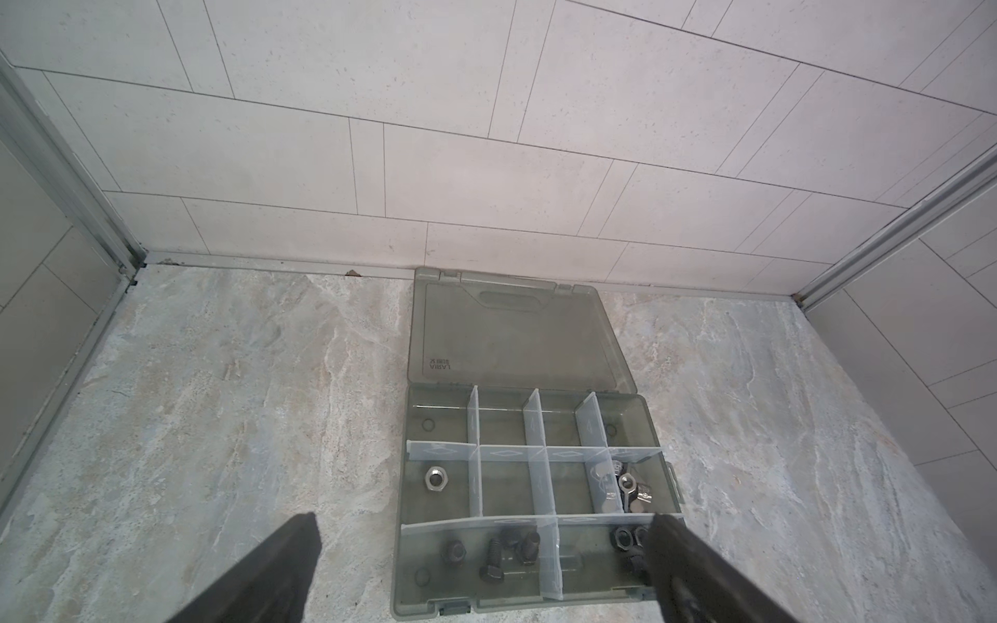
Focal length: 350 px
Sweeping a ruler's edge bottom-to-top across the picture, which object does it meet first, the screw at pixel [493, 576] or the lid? the screw
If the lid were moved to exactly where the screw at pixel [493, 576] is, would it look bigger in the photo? yes
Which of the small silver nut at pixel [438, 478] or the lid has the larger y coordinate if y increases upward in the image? the lid
